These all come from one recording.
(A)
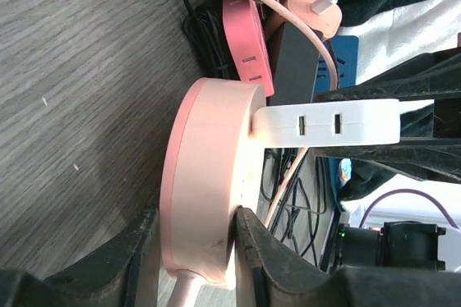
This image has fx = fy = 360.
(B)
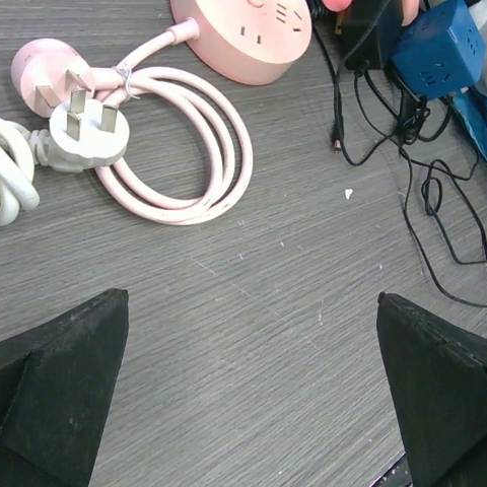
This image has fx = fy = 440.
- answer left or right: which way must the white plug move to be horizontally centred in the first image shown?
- left
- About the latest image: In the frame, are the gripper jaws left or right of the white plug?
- right
